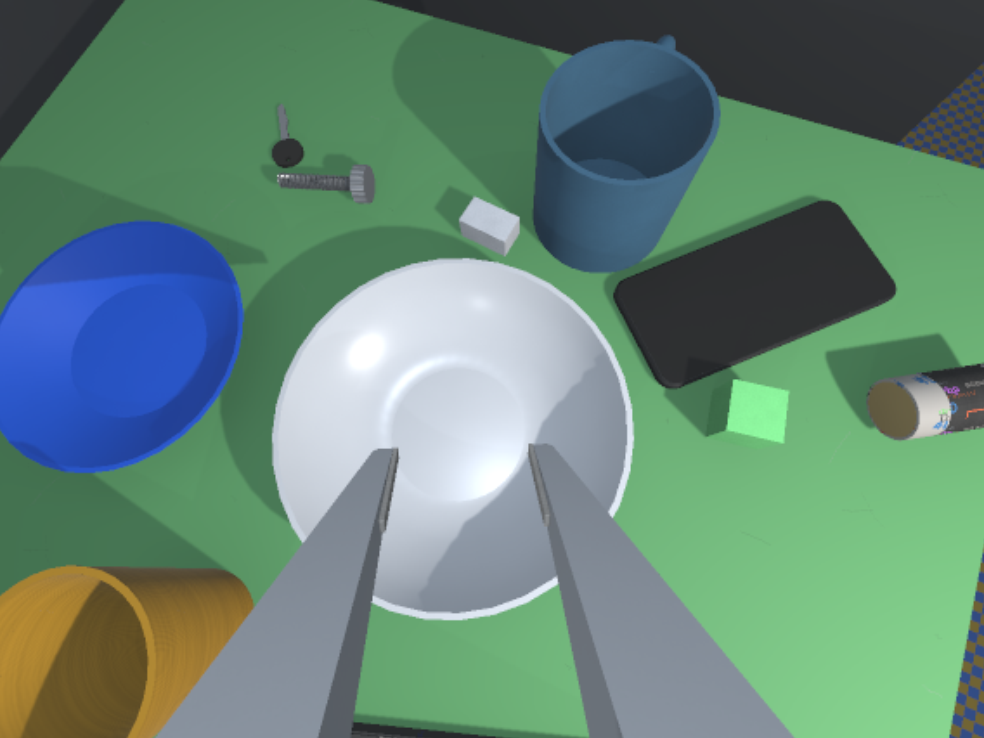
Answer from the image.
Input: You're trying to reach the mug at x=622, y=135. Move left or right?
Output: Right.
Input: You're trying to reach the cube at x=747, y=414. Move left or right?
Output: Right.
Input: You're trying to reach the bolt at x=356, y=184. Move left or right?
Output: Left.
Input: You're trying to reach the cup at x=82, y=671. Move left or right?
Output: Left.
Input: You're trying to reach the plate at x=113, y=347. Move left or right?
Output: Left.
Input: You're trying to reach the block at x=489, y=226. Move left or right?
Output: Right.
